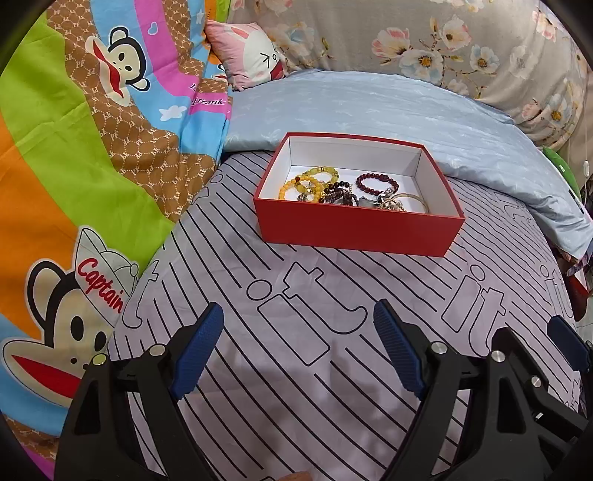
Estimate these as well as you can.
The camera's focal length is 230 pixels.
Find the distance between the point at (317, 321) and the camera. The depth is 0.206 meters.
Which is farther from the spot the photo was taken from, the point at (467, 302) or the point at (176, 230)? The point at (176, 230) is further away.
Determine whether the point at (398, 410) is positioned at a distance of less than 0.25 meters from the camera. Yes
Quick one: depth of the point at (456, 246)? Roughly 0.250 meters from the viewpoint.
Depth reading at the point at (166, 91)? I'd estimate 0.390 meters.
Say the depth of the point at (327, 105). Roughly 0.518 meters.
